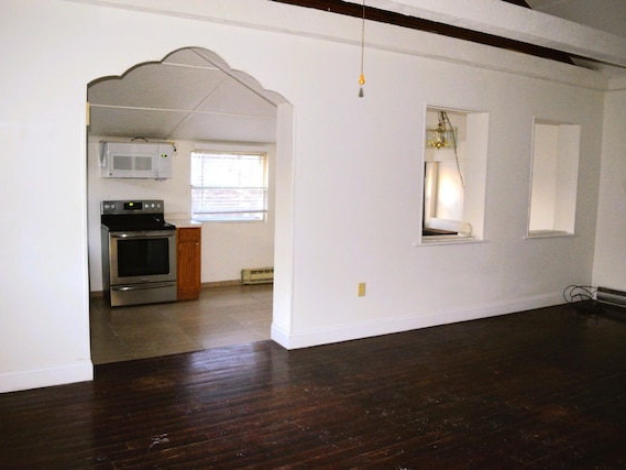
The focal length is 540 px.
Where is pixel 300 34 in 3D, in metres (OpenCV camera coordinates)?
(-0.09, -1.51, 4.10)

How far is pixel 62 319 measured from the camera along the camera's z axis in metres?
3.50

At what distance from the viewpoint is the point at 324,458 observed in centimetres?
269

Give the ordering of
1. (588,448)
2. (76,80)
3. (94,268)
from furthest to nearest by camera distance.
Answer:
(94,268)
(76,80)
(588,448)

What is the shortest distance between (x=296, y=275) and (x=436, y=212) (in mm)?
3974

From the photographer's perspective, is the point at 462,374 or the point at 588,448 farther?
the point at 462,374

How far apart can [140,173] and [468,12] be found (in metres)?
3.83

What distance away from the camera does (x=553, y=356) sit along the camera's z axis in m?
4.36

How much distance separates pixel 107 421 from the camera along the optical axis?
3.04 m

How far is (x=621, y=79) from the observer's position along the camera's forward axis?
5.92 m

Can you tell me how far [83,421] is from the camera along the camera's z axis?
3028 millimetres

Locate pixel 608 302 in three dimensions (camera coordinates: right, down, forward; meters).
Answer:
(3.41, 0.77, 6.19)

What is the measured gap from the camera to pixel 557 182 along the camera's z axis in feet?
20.4

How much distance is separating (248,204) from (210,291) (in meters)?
1.25

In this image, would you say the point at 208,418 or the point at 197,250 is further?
the point at 197,250

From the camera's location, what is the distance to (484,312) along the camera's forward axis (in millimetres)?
5439

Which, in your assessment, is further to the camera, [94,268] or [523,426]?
[94,268]

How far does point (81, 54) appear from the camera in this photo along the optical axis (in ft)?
11.1

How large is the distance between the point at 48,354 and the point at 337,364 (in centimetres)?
195

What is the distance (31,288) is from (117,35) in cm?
169

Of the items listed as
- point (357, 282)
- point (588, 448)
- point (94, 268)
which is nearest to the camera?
point (588, 448)

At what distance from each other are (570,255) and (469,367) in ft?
9.27

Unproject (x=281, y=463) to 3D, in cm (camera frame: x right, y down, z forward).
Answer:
(-15, 111, 263)
